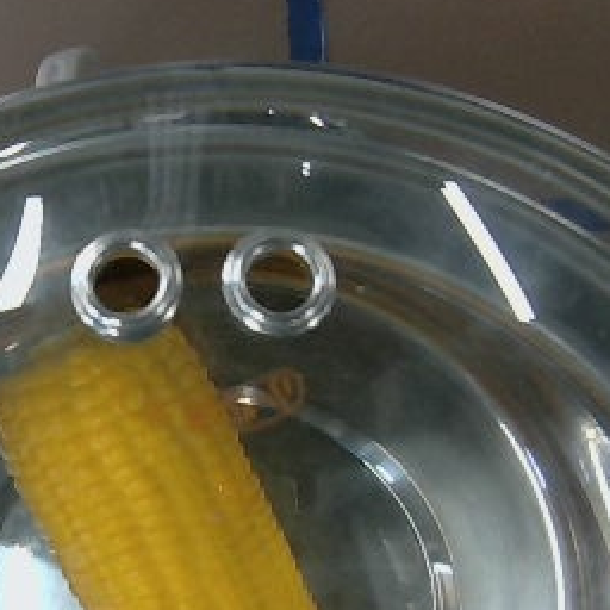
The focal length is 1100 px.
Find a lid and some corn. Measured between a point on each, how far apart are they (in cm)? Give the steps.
Lid: pixel (584, 501), depth ≈ 25.4 cm
Corn: pixel (120, 442), depth ≈ 23.5 cm
Offset in the image plane ≈ 10.8 cm
Depth offset = 25.4 − 23.5 = 1.9 cm
Distance = √(offset in the image plane² + depth offset²) = √(10.8² + 1.9²) = 11.0 cm
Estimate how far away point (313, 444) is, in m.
0.288
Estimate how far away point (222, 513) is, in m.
0.242
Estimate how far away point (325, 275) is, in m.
0.221
